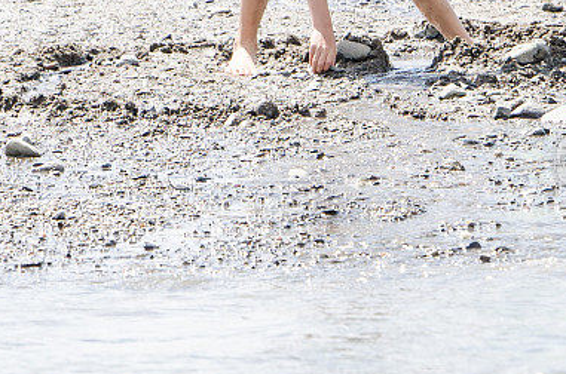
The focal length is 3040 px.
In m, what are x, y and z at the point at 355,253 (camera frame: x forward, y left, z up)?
(7.37, -0.18, -0.16)

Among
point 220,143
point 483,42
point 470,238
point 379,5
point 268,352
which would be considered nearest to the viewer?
point 268,352

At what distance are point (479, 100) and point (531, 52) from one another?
2.56 ft

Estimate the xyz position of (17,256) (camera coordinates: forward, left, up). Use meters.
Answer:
(7.48, 0.65, -0.17)

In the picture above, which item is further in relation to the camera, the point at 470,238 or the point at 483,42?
the point at 483,42

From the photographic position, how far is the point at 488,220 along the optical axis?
25.7 ft

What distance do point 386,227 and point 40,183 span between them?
1.48m

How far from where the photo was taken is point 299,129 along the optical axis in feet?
32.4

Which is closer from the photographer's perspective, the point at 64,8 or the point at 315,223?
the point at 315,223

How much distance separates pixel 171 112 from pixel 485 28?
95.2 inches

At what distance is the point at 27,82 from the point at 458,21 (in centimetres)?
177

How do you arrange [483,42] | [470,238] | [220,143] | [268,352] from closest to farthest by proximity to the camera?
[268,352] → [470,238] → [220,143] → [483,42]

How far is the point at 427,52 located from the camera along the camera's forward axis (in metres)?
12.1

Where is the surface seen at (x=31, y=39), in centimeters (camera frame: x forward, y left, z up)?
(1320, 109, 64)

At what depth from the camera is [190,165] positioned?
9.18 meters

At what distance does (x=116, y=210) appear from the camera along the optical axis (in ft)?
27.0

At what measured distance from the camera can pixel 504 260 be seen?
7164mm

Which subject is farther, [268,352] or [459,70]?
[459,70]

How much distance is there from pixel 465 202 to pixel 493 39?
3911 mm

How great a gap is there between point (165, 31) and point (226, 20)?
45 cm

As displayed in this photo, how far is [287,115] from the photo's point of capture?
10194mm

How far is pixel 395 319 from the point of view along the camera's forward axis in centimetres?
626

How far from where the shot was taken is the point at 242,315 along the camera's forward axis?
6405mm
